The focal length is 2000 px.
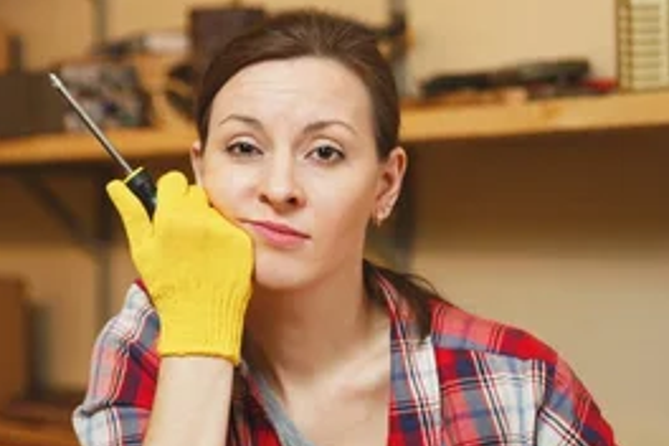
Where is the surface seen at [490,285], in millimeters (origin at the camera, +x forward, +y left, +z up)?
(3342, -260, -104)

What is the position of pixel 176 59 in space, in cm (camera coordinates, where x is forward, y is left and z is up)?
(343, 27, 28)

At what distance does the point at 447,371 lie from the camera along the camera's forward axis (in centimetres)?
197

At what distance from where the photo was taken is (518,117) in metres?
2.64

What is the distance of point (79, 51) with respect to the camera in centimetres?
447

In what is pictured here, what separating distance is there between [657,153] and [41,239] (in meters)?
1.98

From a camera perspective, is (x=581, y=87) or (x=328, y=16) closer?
(x=328, y=16)

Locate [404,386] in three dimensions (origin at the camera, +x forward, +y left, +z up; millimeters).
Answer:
(1953, -68, -160)

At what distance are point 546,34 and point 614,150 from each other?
23 cm

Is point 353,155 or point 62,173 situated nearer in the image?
point 353,155

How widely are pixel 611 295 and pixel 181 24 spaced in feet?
4.38

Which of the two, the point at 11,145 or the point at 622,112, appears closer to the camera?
the point at 622,112

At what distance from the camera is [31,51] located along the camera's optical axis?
15.2ft

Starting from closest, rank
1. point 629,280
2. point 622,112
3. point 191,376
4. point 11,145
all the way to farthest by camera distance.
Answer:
1. point 191,376
2. point 622,112
3. point 629,280
4. point 11,145

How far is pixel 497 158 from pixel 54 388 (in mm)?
1594

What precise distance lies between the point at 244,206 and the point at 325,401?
9.5 inches

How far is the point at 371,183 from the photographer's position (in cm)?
195

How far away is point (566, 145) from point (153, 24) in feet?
4.28

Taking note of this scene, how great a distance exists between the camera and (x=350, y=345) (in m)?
2.01

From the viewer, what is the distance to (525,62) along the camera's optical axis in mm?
3119

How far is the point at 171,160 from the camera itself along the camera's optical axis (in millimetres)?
3842

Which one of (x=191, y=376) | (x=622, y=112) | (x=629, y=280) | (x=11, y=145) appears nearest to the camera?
(x=191, y=376)

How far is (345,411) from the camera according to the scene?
1.97 meters
